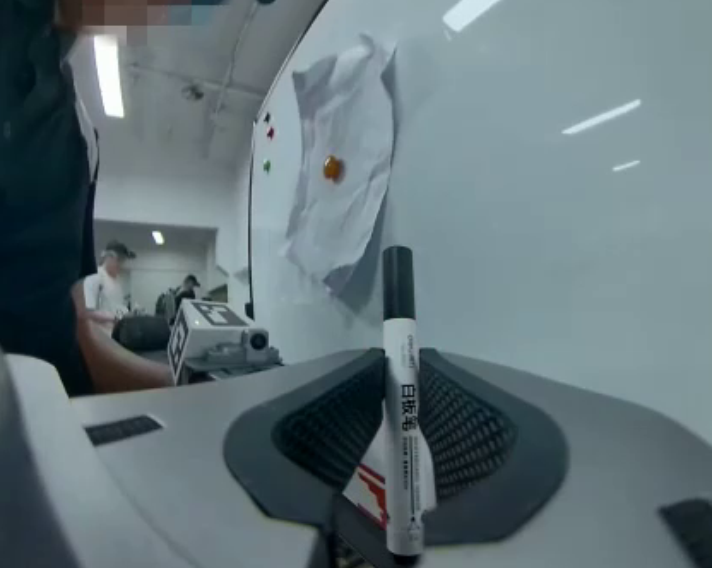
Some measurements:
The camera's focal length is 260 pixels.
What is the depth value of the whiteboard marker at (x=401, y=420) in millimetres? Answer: 111 mm
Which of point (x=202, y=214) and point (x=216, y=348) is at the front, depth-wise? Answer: point (x=216, y=348)
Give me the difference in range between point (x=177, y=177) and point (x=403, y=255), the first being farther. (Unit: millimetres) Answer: 3240 mm
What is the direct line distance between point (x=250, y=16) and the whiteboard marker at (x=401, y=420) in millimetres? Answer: 2512 mm
